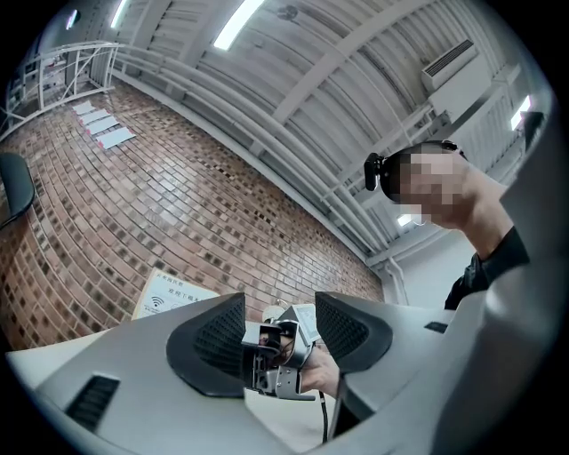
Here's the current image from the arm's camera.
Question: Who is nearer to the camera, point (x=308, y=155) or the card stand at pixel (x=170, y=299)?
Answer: the card stand at pixel (x=170, y=299)

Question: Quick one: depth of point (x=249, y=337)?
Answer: 139 mm

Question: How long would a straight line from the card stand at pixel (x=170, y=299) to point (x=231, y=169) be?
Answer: 1288 mm

